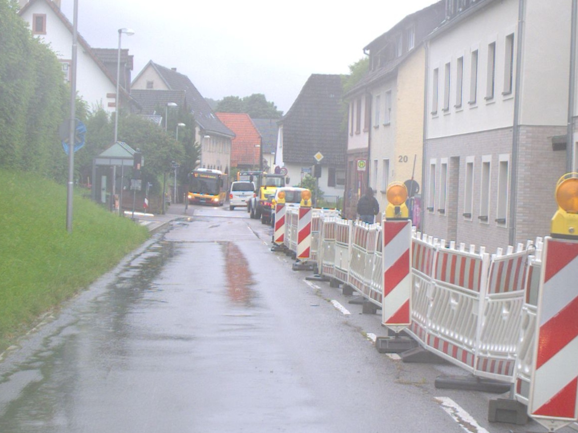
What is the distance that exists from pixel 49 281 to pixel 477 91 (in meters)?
26.0

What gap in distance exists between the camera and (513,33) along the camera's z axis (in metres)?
40.6

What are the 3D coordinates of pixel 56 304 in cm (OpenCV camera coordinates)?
(-290, 109, 2141)

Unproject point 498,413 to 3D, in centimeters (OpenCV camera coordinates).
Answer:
(121, 113, 1000)

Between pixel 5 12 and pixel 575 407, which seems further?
pixel 5 12

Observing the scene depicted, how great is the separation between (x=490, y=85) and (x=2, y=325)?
98.1 ft

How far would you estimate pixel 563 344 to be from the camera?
981cm

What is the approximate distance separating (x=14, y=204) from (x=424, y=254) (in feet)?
56.2

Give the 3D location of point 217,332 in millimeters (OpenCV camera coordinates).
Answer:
(-711, 1146, 17111)

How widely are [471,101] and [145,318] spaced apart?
1237 inches

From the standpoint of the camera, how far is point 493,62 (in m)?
43.3

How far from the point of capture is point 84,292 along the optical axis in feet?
80.0

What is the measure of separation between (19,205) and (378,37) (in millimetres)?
17846

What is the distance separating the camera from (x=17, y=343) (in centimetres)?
1680

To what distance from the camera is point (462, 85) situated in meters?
49.7

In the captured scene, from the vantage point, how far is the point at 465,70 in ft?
163

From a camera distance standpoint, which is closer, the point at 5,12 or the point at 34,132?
the point at 5,12

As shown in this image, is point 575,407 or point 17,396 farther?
point 17,396

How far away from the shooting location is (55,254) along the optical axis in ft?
86.2

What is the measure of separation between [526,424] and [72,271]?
14.8m

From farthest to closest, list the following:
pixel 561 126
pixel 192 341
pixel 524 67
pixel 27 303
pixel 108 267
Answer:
pixel 524 67
pixel 561 126
pixel 108 267
pixel 27 303
pixel 192 341

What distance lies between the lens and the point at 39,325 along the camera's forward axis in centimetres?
1892

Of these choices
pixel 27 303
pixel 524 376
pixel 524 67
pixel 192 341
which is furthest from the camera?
pixel 524 67
